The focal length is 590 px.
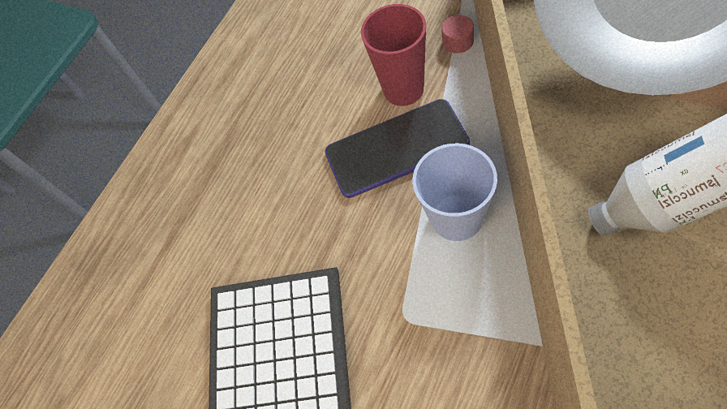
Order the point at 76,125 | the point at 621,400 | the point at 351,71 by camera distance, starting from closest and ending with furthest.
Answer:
the point at 621,400 < the point at 351,71 < the point at 76,125

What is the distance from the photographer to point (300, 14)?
772 mm

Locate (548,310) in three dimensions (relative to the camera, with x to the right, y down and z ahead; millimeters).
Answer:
(147, 84, 471)

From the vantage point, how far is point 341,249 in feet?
1.994

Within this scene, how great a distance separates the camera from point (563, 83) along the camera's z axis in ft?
2.137

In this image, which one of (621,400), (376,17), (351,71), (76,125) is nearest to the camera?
(621,400)

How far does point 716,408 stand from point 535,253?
18.9 centimetres

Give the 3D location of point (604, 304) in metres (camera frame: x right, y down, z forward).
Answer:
(0.217, 0.090, 0.536)

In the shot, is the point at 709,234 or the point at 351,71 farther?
the point at 351,71

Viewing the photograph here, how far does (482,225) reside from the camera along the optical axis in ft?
1.945

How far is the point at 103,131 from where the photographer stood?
6.253 ft

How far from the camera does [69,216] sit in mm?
1773

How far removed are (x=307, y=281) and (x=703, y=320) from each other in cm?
35.5

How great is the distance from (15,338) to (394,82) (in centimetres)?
48.2

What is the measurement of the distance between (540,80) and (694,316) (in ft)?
0.944

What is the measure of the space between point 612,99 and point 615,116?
2.2 cm

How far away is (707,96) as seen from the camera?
598 mm

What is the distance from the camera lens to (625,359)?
0.512 meters

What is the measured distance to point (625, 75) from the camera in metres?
0.550

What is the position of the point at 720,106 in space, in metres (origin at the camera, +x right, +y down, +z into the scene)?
(0.362, -0.099, 0.603)

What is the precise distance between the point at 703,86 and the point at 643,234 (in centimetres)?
14.1

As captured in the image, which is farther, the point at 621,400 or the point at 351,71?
the point at 351,71
